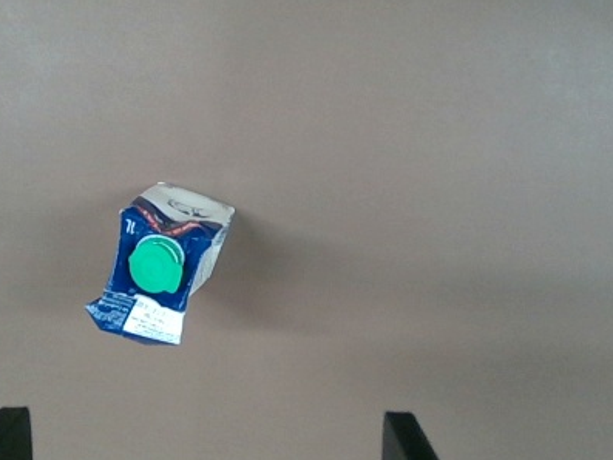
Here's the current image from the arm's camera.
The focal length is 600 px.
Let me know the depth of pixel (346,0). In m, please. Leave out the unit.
0.524

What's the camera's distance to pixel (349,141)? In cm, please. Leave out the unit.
54.3

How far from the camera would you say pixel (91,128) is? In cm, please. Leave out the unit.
52.7

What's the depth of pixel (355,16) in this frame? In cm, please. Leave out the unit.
52.7

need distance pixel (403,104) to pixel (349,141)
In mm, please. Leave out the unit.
58

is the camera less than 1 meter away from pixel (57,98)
yes

